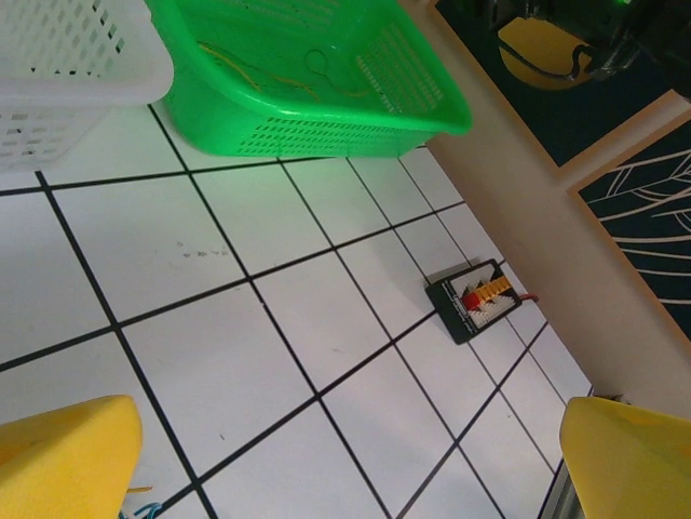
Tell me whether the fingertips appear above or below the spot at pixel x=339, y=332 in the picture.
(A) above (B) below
(B) below
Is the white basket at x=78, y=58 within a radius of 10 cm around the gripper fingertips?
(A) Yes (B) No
(B) No
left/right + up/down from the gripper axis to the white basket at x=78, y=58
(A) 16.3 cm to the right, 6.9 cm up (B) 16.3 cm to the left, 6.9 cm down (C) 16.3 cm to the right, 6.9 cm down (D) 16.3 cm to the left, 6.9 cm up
(D) 16.3 cm to the left, 6.9 cm up
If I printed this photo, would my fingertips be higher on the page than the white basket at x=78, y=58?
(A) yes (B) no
(B) no
